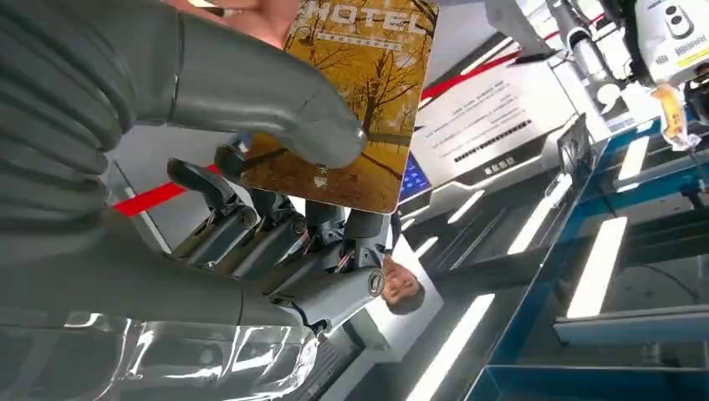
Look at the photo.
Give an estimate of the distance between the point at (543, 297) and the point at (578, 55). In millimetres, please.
1953 millimetres.

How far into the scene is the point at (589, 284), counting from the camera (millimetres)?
2608 millimetres.

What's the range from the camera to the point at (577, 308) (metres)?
2.450 metres.

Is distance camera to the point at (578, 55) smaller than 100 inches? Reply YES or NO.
YES.

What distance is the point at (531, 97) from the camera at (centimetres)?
608.2 centimetres.

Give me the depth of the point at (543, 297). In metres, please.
2.873 metres.

